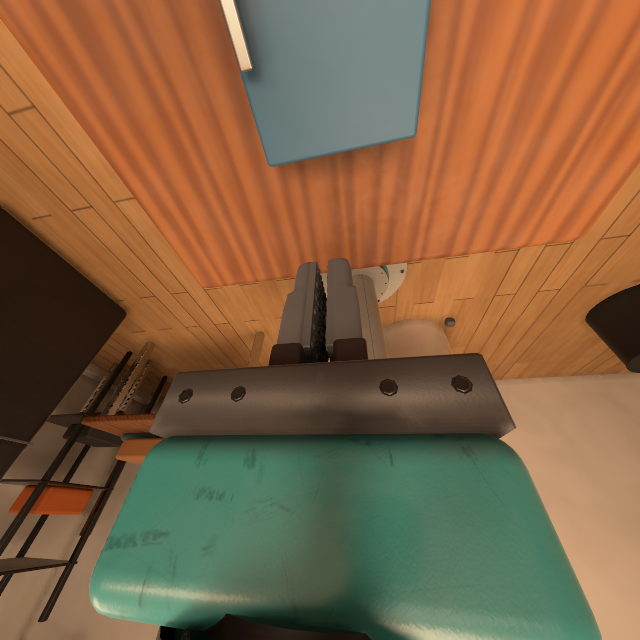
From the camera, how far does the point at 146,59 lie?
20.3 cm

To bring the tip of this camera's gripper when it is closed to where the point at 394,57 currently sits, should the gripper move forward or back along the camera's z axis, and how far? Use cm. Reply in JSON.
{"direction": "forward", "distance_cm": 3.2}

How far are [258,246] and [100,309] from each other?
1696 millimetres

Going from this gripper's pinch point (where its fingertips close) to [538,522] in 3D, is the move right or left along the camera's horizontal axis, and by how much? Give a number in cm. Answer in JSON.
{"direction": "right", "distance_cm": 3.3}

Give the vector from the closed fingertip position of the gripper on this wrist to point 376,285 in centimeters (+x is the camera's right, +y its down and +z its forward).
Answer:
(29.5, -16.5, 109.1)

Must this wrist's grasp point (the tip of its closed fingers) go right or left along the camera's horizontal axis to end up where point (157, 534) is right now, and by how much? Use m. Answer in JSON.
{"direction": "left", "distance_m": 0.040}

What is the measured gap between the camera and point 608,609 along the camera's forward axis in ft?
4.408

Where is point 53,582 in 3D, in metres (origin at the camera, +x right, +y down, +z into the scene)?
(-2.175, 2.143, 1.879)

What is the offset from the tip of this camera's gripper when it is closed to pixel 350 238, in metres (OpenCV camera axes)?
(0.038, -0.098, 0.197)

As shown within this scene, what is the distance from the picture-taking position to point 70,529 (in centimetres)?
204.4

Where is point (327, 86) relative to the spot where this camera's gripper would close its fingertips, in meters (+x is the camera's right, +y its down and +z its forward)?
(0.001, -0.158, 0.044)

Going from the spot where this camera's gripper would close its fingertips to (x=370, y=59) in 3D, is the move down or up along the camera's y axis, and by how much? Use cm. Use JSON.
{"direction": "up", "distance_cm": 16.7}

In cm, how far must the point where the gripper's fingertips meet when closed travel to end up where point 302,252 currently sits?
23.4

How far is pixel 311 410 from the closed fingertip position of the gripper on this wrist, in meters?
0.081

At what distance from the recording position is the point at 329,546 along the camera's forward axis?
4.3 centimetres

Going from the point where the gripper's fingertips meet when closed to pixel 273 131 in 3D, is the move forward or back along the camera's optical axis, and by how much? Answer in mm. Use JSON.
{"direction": "forward", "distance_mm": 66}

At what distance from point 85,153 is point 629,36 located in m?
1.468

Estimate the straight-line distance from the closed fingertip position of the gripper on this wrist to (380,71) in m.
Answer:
0.171

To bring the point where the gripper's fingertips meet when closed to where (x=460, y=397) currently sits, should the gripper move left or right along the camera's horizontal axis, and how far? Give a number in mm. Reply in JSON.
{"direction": "right", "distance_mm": 29}

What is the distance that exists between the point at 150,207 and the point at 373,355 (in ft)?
2.460
